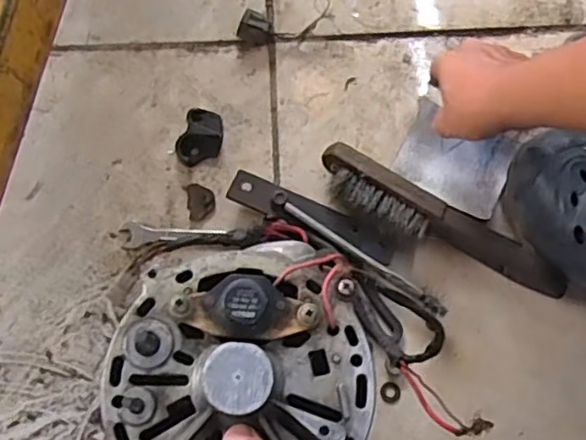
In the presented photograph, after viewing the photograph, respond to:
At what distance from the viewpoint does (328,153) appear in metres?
0.56

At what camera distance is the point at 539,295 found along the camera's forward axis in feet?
1.84

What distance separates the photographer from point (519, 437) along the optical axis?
532mm

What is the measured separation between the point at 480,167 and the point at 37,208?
16.17 inches

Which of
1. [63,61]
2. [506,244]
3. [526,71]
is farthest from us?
[63,61]

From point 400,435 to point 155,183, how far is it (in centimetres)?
31.3

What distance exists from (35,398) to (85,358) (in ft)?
0.17

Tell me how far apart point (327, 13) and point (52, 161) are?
0.988 ft

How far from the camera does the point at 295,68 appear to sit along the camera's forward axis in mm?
613

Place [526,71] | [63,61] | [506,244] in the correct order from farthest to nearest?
1. [63,61]
2. [506,244]
3. [526,71]

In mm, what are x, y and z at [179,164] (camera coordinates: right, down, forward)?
(-106, -52, 585)

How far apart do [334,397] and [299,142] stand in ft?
1.08

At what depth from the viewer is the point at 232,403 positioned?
29.4 cm

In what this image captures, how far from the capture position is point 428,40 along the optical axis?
0.62 metres

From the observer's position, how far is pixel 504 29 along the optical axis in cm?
62.6

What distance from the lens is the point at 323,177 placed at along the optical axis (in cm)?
58.5

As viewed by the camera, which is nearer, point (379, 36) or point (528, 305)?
point (528, 305)

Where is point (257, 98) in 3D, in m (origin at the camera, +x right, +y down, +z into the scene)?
(-0.035, -0.118, 0.607)

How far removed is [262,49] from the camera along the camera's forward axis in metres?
0.62

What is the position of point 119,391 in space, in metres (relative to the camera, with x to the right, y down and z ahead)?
(-0.085, 0.085, 0.309)

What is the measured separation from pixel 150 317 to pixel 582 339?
0.40 metres

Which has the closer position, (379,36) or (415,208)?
(415,208)

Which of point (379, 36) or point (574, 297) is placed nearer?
point (574, 297)
